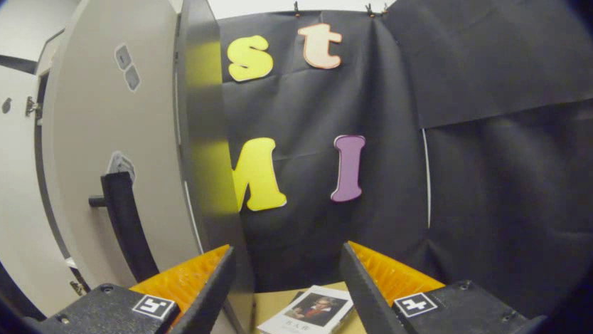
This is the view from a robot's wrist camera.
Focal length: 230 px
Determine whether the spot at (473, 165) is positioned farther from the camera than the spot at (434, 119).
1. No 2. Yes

1

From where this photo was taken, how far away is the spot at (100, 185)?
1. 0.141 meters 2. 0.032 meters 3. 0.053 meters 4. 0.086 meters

1

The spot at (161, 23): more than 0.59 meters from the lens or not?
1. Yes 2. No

2

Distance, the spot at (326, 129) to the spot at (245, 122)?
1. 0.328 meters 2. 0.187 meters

1

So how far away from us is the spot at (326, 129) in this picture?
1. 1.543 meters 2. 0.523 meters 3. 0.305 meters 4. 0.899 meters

4

